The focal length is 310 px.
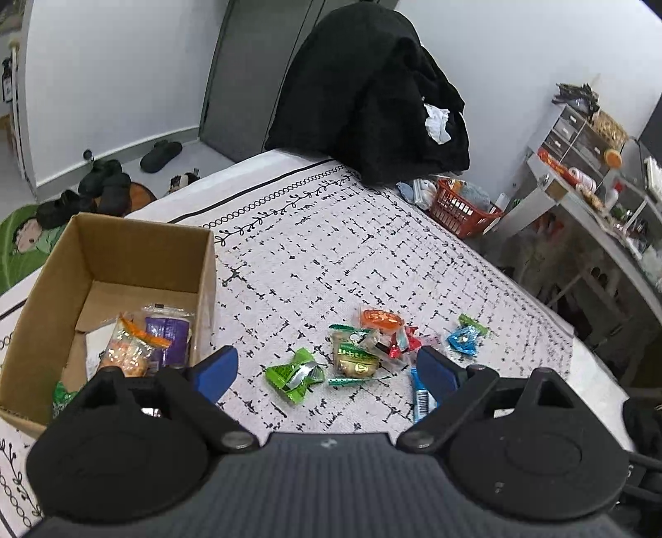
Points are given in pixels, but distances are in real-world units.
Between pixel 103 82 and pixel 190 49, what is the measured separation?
1.412 ft

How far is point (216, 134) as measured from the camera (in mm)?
1363

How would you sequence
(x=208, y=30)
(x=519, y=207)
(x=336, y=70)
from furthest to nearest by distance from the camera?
(x=208, y=30), (x=519, y=207), (x=336, y=70)

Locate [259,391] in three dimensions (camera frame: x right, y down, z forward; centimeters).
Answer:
(-6.4, 10.9, 27.1)

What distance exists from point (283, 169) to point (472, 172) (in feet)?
2.19

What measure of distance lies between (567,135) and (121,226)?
3.104 ft

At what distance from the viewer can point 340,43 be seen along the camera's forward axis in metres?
0.46

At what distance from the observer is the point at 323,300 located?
1.220 ft

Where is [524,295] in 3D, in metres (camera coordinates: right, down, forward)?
(0.394, 0.040, 0.524)

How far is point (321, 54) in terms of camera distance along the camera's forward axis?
1.609 feet

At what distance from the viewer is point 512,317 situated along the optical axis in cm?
46.0

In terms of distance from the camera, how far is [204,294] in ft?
0.75

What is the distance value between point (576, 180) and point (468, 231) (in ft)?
1.09

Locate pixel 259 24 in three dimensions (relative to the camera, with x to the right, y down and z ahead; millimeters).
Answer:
(-290, -1060, 953)

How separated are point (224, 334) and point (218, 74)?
55.67 inches

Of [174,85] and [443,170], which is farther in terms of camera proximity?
[174,85]

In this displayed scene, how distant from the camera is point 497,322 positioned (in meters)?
0.44

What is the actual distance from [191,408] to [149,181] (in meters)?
1.31

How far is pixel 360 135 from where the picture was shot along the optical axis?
52.6 cm

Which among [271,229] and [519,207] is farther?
[519,207]

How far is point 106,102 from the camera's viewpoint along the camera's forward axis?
0.83 m

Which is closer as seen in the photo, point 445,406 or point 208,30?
point 445,406

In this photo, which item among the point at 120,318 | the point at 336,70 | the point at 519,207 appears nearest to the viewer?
the point at 120,318
